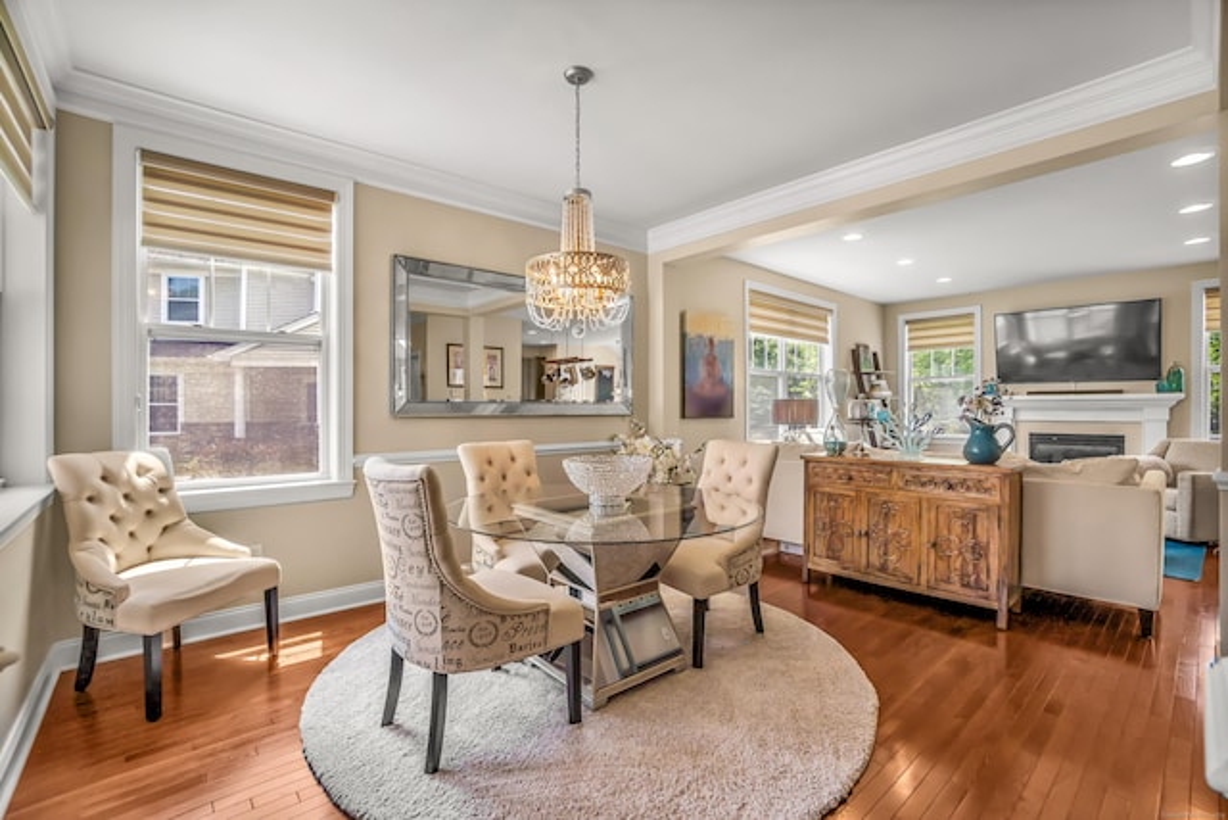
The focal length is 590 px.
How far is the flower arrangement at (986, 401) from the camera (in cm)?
334.6
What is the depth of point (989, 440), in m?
3.32
